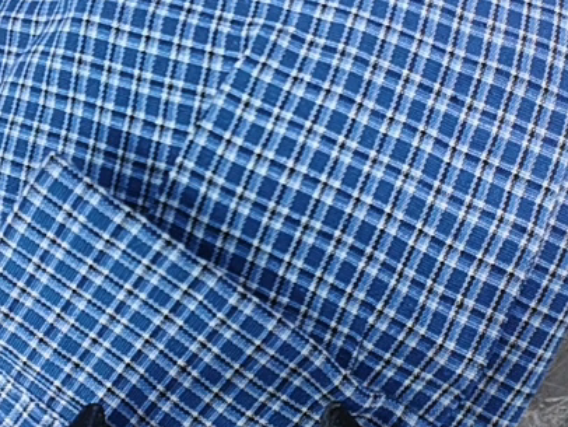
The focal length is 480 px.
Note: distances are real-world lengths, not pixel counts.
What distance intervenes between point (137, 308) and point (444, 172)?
0.07 m

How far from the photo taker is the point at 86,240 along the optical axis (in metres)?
0.09

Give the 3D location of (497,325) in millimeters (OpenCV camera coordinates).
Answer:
(48, 25, 98)

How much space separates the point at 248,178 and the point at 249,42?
0.100ft

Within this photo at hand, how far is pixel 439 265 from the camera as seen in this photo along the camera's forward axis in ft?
0.32

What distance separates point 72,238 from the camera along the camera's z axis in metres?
0.09

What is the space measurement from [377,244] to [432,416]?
4.1 cm

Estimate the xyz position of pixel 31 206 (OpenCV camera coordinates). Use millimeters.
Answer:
(-51, -1, 88)

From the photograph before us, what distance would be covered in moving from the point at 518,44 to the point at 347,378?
0.269 feet

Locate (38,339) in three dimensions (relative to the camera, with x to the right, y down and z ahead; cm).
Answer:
(-5.2, 2.8, 9.2)

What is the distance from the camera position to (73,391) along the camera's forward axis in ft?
0.30

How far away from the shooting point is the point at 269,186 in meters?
0.10

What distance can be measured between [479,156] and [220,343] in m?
0.07

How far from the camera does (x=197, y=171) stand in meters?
0.10

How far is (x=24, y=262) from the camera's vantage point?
0.294ft

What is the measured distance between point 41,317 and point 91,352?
0.01 m

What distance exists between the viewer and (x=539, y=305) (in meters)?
0.10

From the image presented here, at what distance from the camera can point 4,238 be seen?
8.8 centimetres
